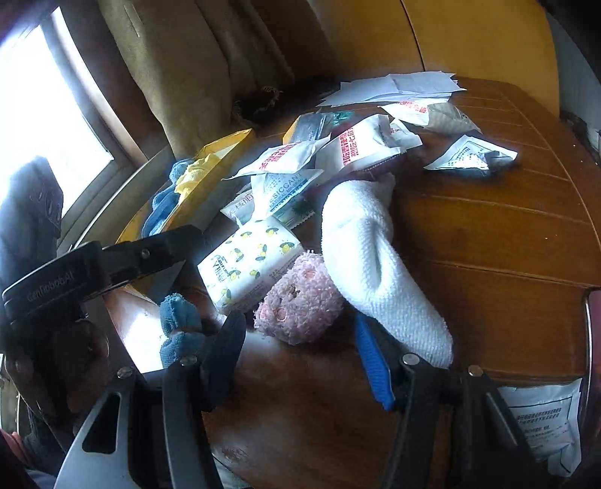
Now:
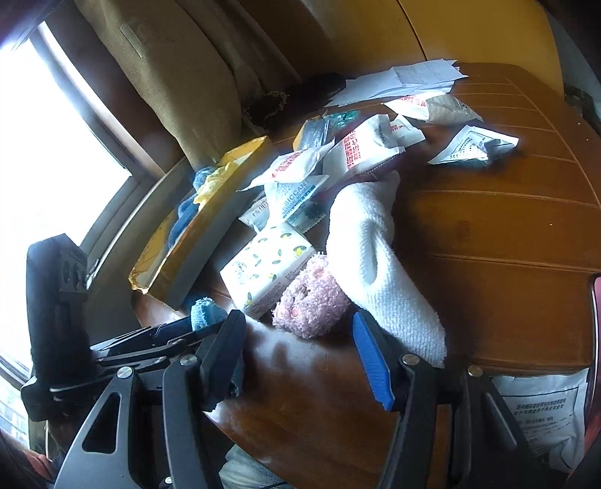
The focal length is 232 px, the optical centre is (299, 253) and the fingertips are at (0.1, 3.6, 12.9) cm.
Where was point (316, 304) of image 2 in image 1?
[307, 307]
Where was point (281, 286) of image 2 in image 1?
[265, 285]
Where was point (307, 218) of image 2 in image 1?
[294, 215]
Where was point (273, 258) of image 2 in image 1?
[257, 254]
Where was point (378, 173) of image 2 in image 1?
[376, 172]
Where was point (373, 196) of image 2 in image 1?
[372, 195]
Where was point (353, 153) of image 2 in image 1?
[350, 149]
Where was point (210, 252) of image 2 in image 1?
[189, 246]
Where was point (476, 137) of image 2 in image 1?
[473, 147]
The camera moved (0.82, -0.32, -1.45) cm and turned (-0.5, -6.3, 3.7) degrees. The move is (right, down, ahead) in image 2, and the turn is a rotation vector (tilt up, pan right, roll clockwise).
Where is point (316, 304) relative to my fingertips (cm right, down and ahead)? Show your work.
Same point in image 1: (307, 307)
Lens distortion: small
Without the rotation = (307, 307) rotated by (0.5, 6.3, -3.7) degrees = (336, 304)
Disparity in x = 336 - 316 = 20 px
Pixels from centre = 336 - 299 = 37 px
Depth = (focal length · move right - pixels from centre · move ahead) / disparity = (232 · 0.82 - 37 · (-1.45)) / 20 = (190.24 - (-53.65)) / 20 = 243.89 / 20 = 12.2 cm
Right of the camera = (x - centre x) · depth / focal length = (316 - 299) · 12.2 / 232 = 0.9 cm
Down from the camera = (y - centre y) · depth / focal length = (304 - 253) · 12.2 / 232 = 2.7 cm
From the fingertips = (right, down, depth) - fingertips = (0.9, 2.7, 12.2) - (0.1, 3.6, 12.9) = (0.8, -0.9, -0.7) cm
If I closed now, would that point be between the fingertips? maybe
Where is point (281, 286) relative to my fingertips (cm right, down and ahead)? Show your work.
Same point in image 1: (265, 285)
Lens distortion: too large to triangulate
Depth by eye ≈ 16.6 cm
Right of the camera = (x - centre x) · depth / focal length = (281 - 299) · 16.6 / 232 = -1.3 cm
Down from the camera = (y - centre y) · depth / focal length = (286 - 253) · 16.6 / 232 = 2.4 cm
From the fingertips = (right, down, depth) - fingertips = (-1.3, 2.4, 16.6) - (0.1, 3.6, 12.9) = (-1.4, -1.2, 3.7) cm
If I closed now, would that point be between the fingertips? no
